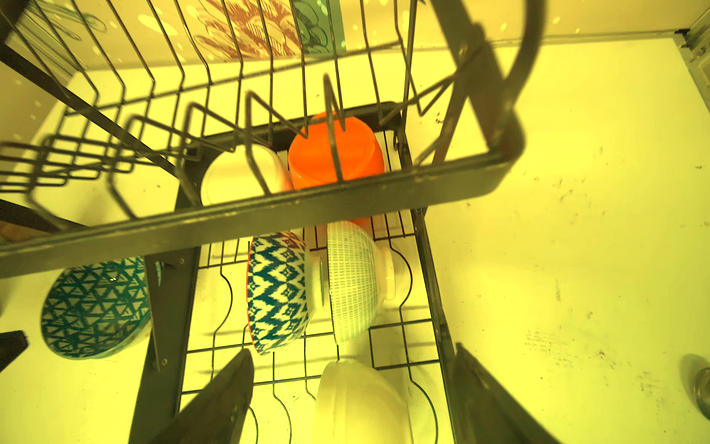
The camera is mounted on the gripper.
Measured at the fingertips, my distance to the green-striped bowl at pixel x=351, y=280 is 104mm.
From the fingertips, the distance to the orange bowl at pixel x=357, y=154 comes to 191mm.
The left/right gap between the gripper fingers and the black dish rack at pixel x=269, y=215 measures 25mm left.
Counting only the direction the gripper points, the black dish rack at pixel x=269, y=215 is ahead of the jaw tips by 8mm.
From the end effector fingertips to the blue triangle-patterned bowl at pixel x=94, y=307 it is 372mm.
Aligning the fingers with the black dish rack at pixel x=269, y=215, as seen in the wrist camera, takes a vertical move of 54mm up.
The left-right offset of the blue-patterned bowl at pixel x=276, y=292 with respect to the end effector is 60mm left.
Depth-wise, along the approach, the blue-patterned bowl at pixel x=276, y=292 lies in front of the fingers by 94mm.
